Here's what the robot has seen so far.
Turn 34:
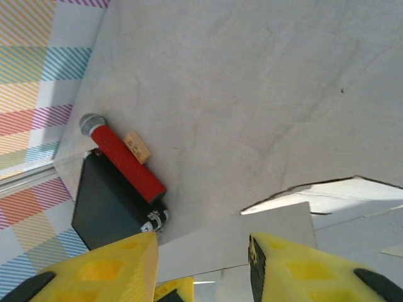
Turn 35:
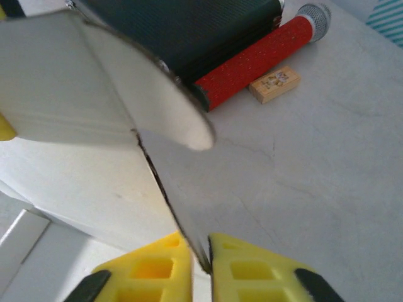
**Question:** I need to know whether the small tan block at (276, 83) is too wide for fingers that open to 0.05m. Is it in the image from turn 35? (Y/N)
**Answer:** N.

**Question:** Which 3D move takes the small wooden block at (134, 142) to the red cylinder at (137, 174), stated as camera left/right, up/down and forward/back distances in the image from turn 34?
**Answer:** Right: 0.008m, down: 0.060m, back: 0.004m.

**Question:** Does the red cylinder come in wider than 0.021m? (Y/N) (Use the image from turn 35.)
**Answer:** Y.

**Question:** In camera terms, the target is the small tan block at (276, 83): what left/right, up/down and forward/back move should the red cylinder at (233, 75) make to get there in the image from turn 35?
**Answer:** Right: 0.056m, down: 0.004m, forward: 0.016m.

